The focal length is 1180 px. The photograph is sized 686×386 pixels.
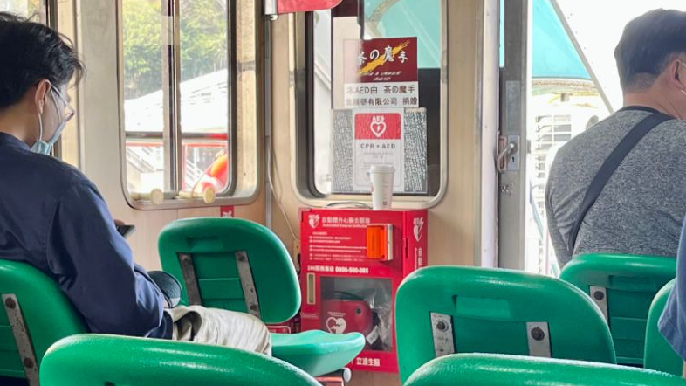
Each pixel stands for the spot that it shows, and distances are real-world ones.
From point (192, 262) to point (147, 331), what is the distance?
73cm

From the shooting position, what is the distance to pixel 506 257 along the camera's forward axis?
17.8ft

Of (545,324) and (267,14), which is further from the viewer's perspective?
(267,14)

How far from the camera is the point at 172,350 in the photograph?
4.22 ft

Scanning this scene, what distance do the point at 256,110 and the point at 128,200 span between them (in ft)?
3.07

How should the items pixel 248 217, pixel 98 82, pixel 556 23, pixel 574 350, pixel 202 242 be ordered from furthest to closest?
1. pixel 556 23
2. pixel 248 217
3. pixel 98 82
4. pixel 202 242
5. pixel 574 350

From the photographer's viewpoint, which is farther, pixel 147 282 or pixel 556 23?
pixel 556 23

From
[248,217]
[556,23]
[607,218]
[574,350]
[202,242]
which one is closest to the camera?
[574,350]

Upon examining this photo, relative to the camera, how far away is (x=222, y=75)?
18.9ft

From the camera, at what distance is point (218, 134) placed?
5.71 meters

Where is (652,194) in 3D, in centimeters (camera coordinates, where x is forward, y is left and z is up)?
(262, -70, 0)

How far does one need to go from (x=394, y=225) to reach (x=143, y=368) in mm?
3951

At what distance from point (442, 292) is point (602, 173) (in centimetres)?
84

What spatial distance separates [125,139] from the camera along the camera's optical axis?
5144 mm

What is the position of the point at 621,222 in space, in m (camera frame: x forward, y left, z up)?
(2.66, -0.64, -0.07)

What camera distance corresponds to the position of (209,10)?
5670 mm

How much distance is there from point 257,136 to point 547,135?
142cm

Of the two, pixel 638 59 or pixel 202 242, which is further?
pixel 202 242

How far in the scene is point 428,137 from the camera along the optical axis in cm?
542

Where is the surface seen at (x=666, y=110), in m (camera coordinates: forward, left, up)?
(2.88, -0.80, 0.21)

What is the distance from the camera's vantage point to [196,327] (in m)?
3.16

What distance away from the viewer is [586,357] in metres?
1.91

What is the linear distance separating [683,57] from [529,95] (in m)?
2.46
